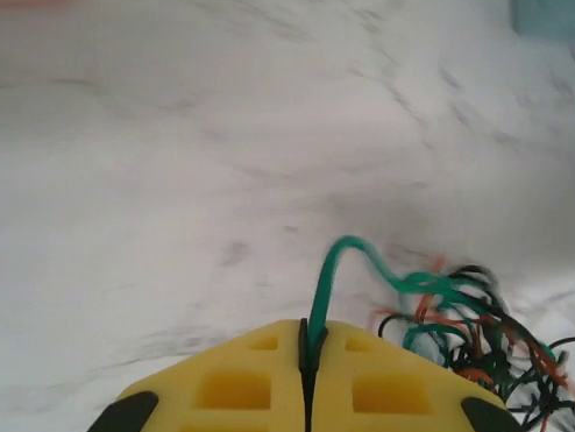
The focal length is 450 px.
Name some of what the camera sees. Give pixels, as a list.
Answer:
- green cable (327,273)
- cables (470,335)

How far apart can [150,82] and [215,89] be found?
2.8cm

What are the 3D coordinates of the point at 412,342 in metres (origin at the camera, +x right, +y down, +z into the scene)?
(0.069, 0.070, 0.248)

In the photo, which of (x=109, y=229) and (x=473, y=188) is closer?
(x=109, y=229)

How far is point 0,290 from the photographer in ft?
0.61

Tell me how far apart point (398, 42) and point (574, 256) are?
0.18m

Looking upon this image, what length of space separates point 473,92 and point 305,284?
0.14 metres

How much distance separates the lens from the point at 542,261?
27.6 cm

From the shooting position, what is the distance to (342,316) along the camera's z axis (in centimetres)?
23.4

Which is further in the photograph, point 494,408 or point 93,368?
point 93,368

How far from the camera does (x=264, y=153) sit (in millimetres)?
215

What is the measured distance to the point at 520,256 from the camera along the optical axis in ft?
0.89

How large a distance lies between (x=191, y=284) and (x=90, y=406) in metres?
0.07

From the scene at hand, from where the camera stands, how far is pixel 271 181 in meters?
0.22

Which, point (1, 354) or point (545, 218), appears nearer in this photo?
point (1, 354)

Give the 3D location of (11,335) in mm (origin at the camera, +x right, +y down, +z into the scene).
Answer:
(-111, 48, 187)

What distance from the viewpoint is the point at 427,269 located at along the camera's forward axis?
0.25 metres

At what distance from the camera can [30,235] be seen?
187mm
